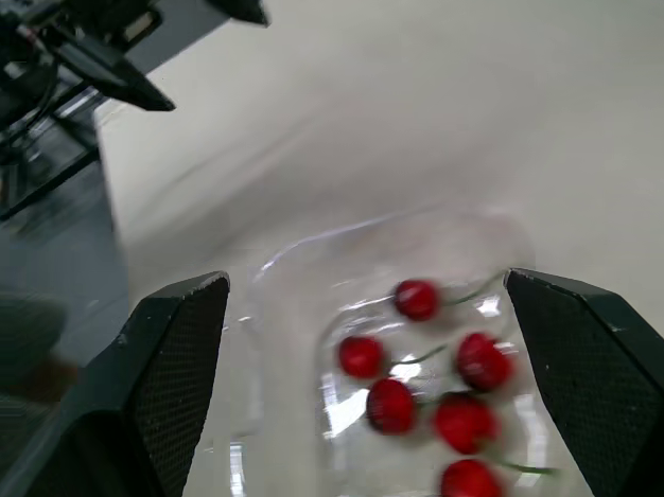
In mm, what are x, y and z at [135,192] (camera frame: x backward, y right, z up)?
(-481, -230, 66)

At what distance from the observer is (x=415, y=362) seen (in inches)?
9.93

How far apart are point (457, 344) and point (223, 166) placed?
12.10 inches

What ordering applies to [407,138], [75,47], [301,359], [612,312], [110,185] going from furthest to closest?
[110,185]
[407,138]
[301,359]
[75,47]
[612,312]

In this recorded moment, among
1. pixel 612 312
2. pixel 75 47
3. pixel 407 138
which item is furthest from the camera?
pixel 407 138

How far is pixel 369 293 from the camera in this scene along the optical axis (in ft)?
0.94

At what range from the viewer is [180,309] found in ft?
0.24

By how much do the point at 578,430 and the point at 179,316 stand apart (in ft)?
0.25

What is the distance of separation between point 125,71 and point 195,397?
0.20m

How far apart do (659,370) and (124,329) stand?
8.2cm

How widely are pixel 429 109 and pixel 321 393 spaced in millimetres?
262

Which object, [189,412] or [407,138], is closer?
[189,412]

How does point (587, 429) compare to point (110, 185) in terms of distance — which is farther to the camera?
point (110, 185)

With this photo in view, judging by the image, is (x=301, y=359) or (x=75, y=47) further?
(x=301, y=359)

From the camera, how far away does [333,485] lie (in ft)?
0.75

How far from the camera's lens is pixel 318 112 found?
16.97 inches

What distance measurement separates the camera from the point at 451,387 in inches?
9.34

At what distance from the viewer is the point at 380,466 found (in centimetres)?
22.7

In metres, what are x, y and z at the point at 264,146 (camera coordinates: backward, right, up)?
(-0.434, -0.071, 0.107)

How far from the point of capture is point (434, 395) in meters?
0.24

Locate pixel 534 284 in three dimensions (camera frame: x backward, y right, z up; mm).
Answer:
(-91, 45, -8)

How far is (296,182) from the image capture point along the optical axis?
0.38 m
